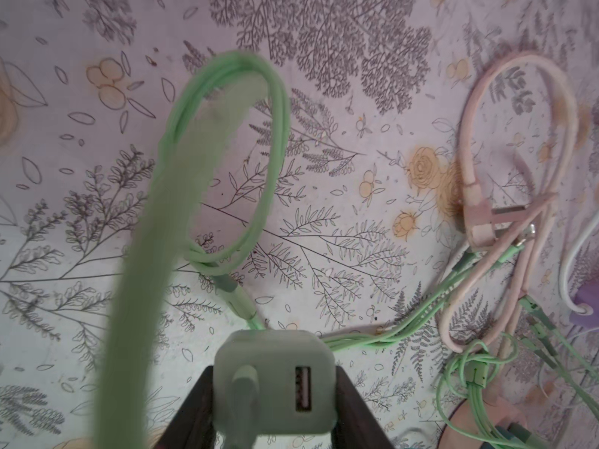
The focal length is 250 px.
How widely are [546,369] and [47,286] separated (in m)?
0.534

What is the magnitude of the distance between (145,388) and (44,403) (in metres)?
0.043

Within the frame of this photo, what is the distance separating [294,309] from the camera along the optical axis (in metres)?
0.160

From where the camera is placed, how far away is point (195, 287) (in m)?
0.129

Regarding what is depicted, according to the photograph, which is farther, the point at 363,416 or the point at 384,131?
the point at 384,131

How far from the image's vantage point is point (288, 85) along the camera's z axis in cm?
13.4

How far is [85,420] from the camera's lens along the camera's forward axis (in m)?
0.114

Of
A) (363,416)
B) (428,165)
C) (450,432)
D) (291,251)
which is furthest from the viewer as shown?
(450,432)

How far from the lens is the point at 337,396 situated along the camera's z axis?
0.078 m

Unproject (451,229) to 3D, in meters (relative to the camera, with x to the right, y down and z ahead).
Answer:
(0.121, 0.004, 0.217)

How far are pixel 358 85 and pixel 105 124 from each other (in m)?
0.132

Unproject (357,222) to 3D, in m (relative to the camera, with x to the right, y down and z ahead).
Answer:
(0.037, 0.000, 0.172)

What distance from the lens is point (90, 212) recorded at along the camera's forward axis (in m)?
0.102

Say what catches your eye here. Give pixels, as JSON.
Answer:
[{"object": "green plug", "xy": [268, 362]}]

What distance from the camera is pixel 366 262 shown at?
0.596 ft

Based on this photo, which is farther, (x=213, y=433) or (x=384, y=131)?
(x=384, y=131)

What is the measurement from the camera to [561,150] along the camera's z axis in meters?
0.268

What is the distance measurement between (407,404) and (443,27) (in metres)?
0.279
